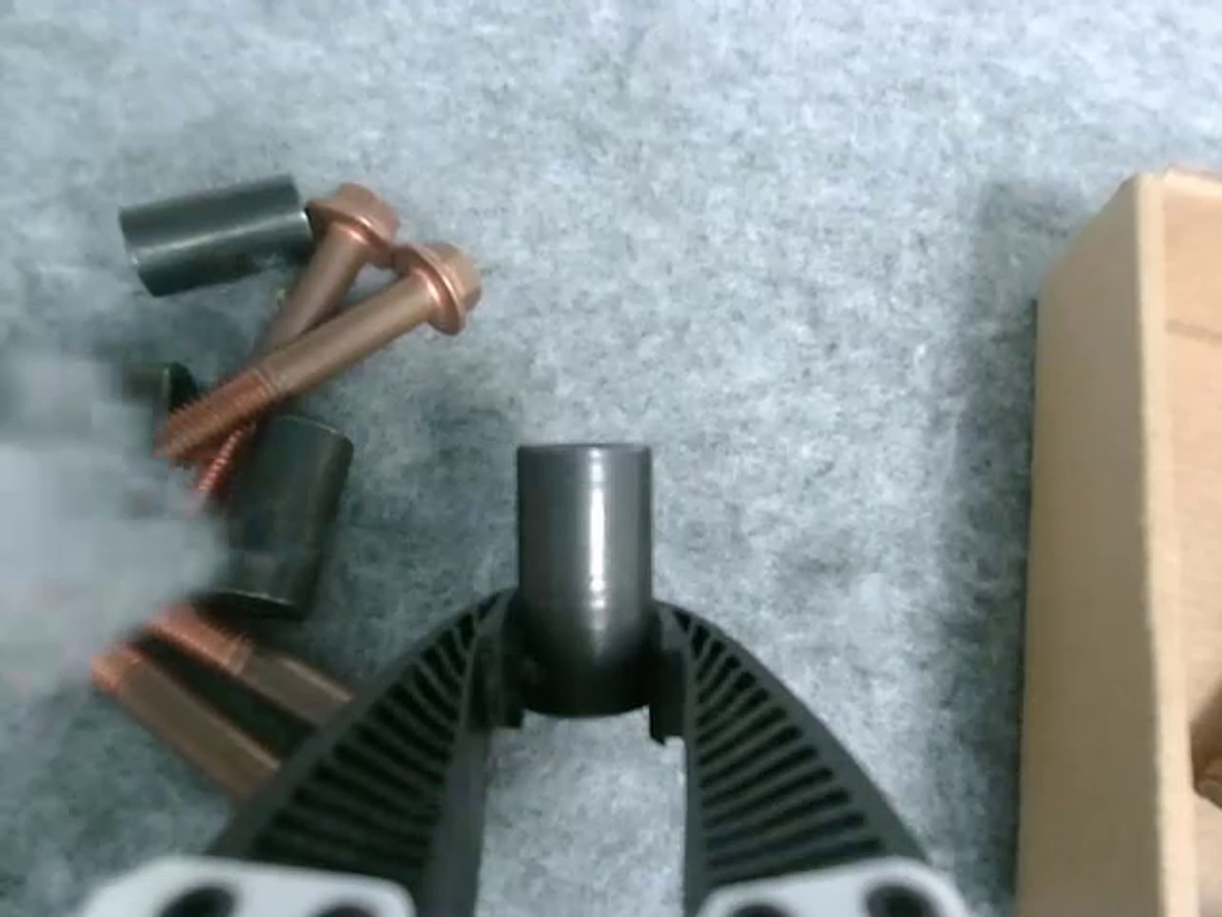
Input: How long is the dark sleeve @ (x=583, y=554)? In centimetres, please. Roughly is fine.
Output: 4 centimetres
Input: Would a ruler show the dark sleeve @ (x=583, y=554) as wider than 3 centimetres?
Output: No
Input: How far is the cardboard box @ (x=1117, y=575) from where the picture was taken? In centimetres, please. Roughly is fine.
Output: 15 centimetres
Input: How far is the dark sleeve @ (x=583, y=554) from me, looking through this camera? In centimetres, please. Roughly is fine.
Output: 11 centimetres
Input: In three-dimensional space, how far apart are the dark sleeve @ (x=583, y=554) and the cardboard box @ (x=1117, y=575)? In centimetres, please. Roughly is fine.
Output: 10 centimetres
